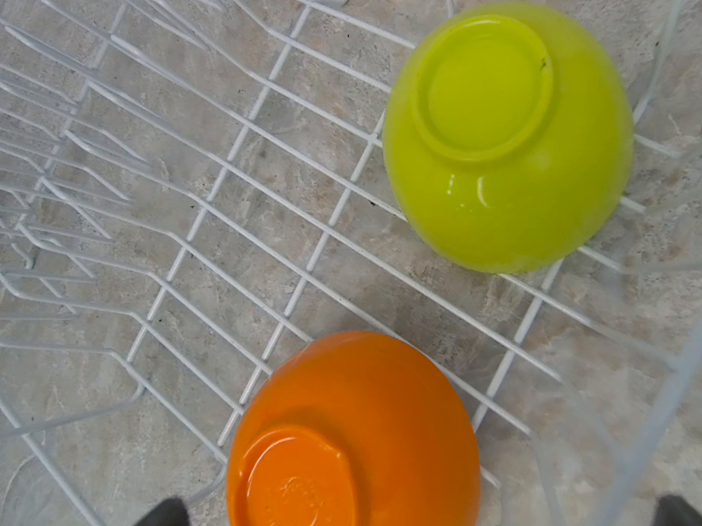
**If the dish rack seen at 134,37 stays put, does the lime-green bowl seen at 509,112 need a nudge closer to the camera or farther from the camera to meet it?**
farther

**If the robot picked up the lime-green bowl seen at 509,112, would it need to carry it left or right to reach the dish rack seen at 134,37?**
left

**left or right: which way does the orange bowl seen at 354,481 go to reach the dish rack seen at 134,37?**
left

